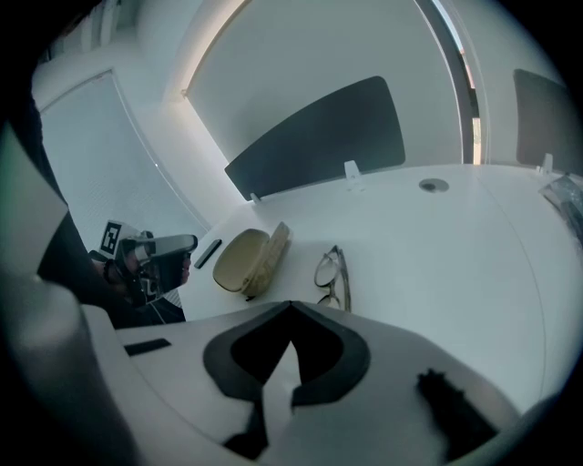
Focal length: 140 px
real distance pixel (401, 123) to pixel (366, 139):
0.113 metres
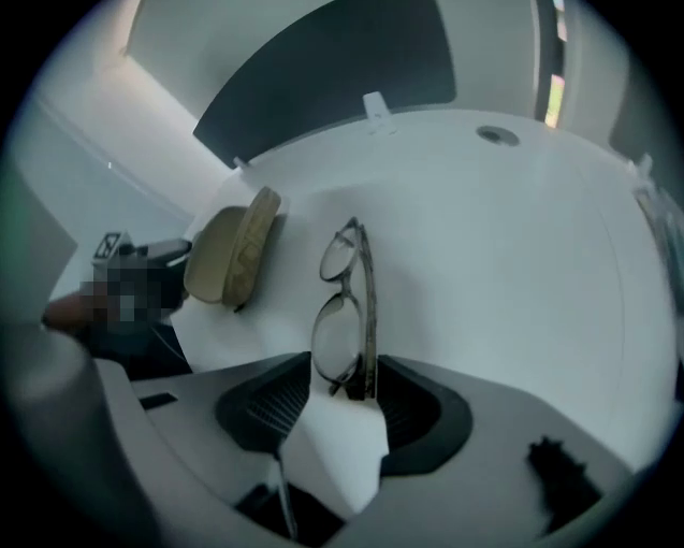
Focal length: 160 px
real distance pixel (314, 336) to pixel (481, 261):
0.150 metres
